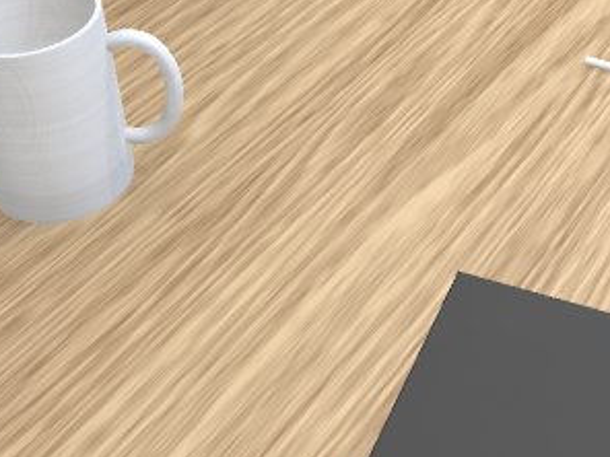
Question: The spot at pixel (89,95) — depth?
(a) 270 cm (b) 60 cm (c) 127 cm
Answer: b

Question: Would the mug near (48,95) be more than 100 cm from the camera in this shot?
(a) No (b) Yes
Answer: a

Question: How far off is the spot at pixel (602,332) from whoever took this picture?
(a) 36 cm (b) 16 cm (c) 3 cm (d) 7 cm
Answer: a

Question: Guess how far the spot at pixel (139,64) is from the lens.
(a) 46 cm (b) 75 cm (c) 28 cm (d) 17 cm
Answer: b

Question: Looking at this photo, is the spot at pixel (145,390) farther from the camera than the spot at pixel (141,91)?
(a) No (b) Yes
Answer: a

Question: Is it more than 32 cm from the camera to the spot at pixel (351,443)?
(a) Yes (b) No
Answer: a

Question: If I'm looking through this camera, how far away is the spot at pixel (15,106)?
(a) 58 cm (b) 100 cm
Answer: a

